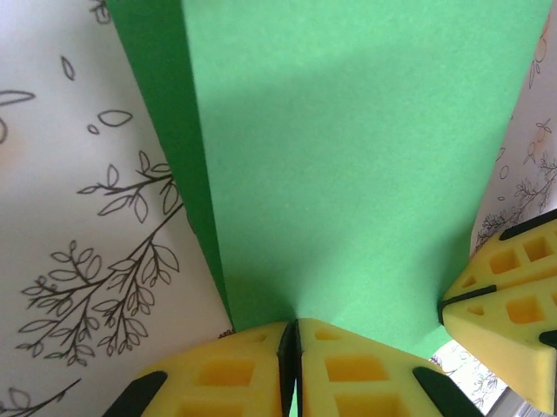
**How far vertically does the green paper sheet at pixel <354, 116> sit from the gripper's forward line, in the gripper's own frame?
a: up by 56 mm b: down by 56 mm**
a

**Along the gripper's forward direction, how far do the fingertips have left to the green paper sheet at pixel <354, 116>? A rough figure will do.**
16 mm

**lateral delta fingertips to the green paper sheet at pixel <354, 116>
A rough figure will do.**
right by 16 mm

